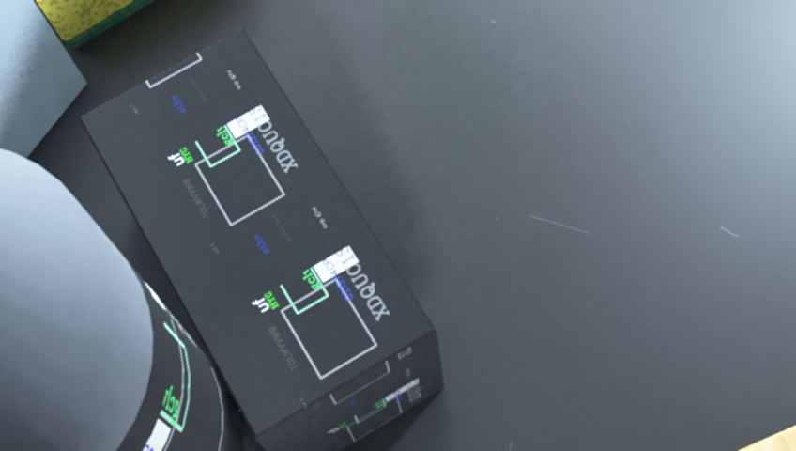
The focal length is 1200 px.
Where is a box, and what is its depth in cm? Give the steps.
Pixel: (267, 251)
Opposite edges: (170, 67), (371, 431)
Apparent size = sqrt((371 - 170)**2 + (431 - 67)**2) = 416 px
True size ~ 13.8 cm
Distance = focal length * true size / apparent size = 1200 * 13.8 / 416 = 39.8 cm
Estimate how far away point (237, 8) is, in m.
0.480
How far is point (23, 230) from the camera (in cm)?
22.4
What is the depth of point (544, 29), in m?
0.467
